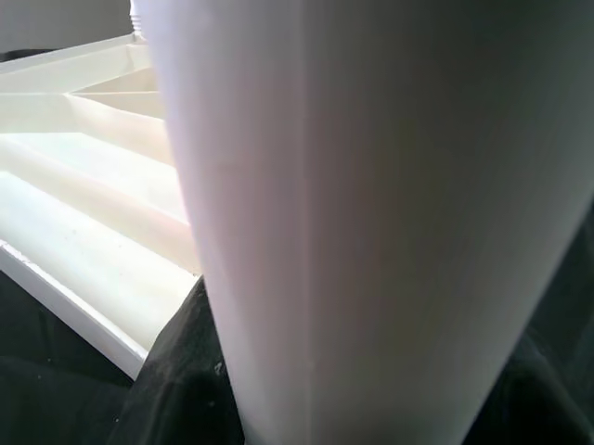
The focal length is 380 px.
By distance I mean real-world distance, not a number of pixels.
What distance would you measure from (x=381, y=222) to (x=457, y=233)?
0.011 metres

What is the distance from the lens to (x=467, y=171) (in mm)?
48

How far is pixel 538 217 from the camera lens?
62 millimetres

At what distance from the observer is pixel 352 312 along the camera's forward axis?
0.187 ft

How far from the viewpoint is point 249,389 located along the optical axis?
61 millimetres

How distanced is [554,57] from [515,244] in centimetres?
2.9

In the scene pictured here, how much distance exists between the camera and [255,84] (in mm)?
49

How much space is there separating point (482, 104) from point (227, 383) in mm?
55

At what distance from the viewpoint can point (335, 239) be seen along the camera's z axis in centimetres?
5.2

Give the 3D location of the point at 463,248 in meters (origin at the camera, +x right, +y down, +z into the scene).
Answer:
(0.024, 0.005, 0.053)

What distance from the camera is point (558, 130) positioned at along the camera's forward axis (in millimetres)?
50

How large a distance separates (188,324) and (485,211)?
0.050 meters

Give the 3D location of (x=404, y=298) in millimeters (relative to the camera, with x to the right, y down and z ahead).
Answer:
(16, 12, 55)

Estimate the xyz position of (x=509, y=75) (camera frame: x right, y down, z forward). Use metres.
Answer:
(0.025, -0.016, 0.044)

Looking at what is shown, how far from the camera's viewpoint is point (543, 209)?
61mm

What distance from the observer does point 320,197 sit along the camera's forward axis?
0.050m
